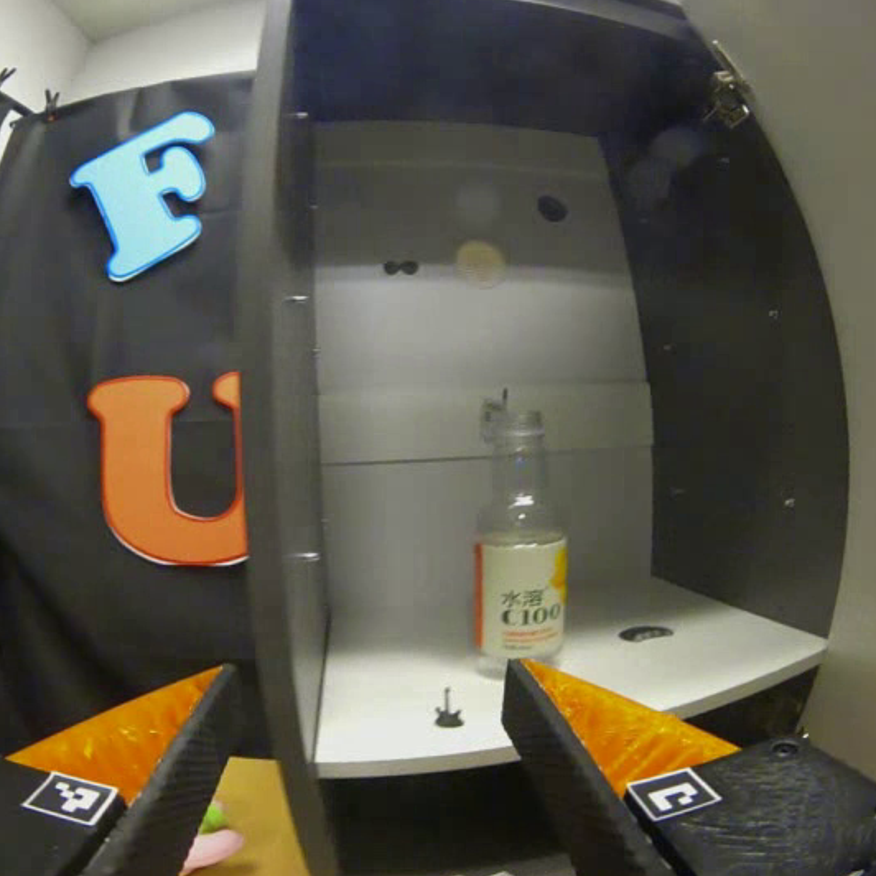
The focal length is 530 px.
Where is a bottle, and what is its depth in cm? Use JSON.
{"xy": [522, 544], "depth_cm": 30.4}
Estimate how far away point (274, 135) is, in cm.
20.1
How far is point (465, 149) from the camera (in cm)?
50.7
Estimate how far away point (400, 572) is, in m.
0.48
